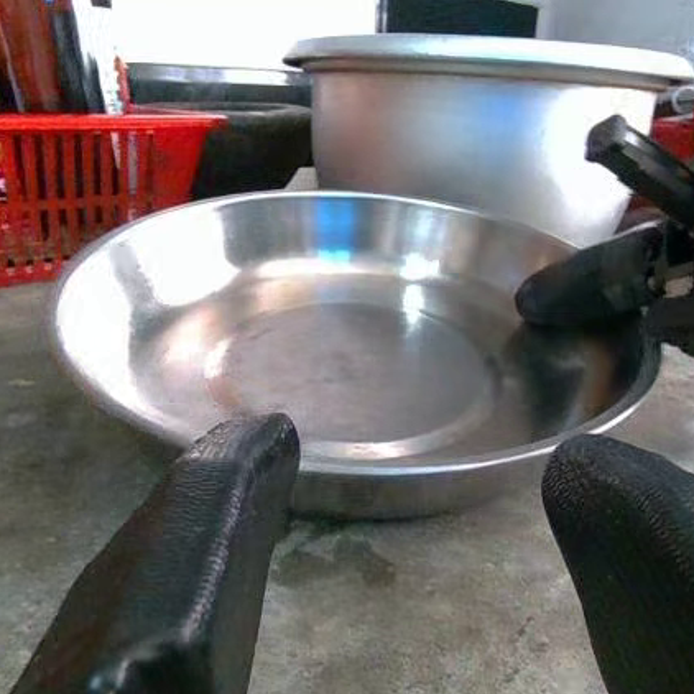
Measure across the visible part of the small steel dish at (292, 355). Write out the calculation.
True size ≈ 16.9 cm
Edge pixels: (61, 355), (658, 355)
Size in the image = 658 − 61 = 597 px
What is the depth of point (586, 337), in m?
0.246
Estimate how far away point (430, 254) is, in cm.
30.8
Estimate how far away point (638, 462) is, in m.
0.084
